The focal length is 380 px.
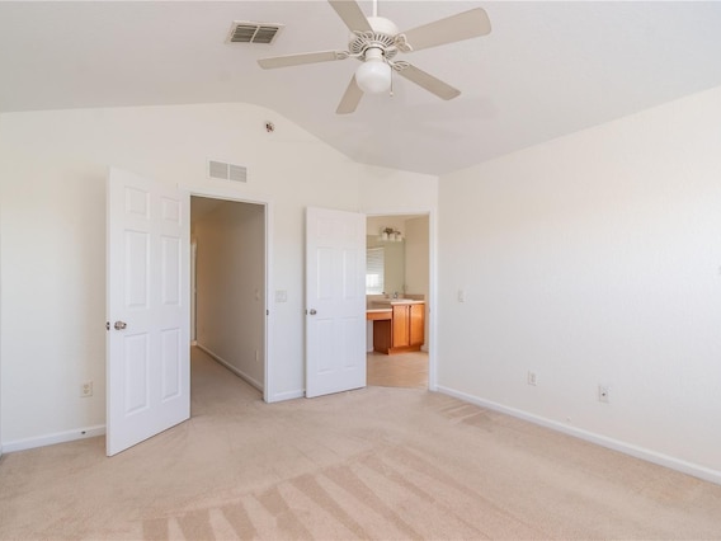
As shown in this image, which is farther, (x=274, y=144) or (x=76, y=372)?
(x=274, y=144)

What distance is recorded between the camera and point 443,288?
4116mm

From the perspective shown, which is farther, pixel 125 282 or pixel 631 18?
pixel 125 282

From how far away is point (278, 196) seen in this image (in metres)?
3.80

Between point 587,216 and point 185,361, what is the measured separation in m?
3.44

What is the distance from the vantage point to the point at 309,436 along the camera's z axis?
2.93 meters

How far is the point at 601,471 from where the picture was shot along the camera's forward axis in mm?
2425

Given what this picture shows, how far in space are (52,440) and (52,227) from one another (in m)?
1.53

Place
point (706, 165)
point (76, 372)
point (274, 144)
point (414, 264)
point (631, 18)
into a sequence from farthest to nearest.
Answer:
1. point (414, 264)
2. point (274, 144)
3. point (76, 372)
4. point (706, 165)
5. point (631, 18)

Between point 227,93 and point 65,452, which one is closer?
point 65,452

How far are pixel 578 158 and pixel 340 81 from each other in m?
1.89

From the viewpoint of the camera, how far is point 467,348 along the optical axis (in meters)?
3.85

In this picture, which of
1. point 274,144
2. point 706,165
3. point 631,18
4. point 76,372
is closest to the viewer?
point 631,18

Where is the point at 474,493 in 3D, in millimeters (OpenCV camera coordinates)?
(636, 1248, 2161)

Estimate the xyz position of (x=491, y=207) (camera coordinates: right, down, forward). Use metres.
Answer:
(1.24, -0.59, 3.63)

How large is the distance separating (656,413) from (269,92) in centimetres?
373

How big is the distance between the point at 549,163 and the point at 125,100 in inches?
133

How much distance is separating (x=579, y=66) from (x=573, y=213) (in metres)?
1.10

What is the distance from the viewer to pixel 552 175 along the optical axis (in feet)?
10.3

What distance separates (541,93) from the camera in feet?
8.50

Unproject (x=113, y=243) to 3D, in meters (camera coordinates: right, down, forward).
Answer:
(-1.70, -0.19, 2.64)

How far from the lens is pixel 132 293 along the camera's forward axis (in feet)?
9.06

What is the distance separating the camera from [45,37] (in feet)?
6.65
